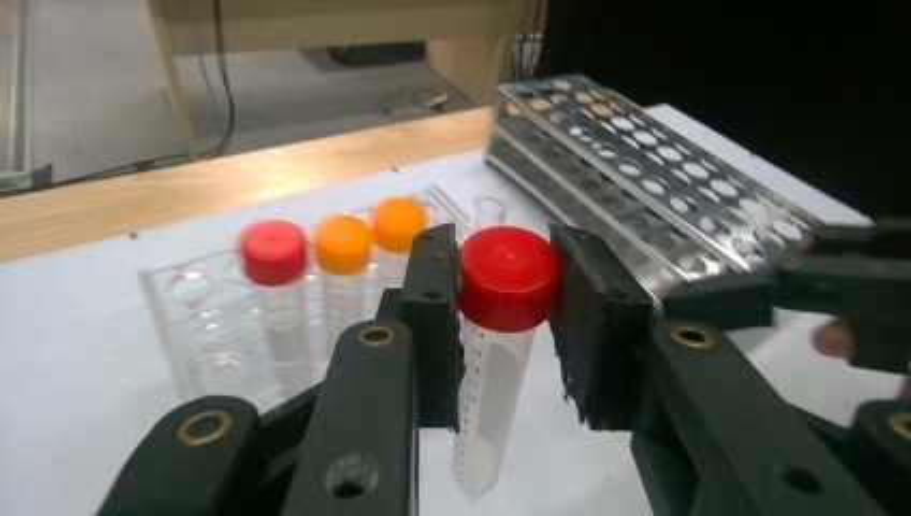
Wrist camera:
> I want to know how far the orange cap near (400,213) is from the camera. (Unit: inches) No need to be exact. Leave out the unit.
7
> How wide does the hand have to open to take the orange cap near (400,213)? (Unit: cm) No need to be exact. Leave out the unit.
2
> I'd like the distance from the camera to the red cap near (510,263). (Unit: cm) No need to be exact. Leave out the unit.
10
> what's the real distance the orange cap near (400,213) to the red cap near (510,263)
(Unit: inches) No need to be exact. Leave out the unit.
3
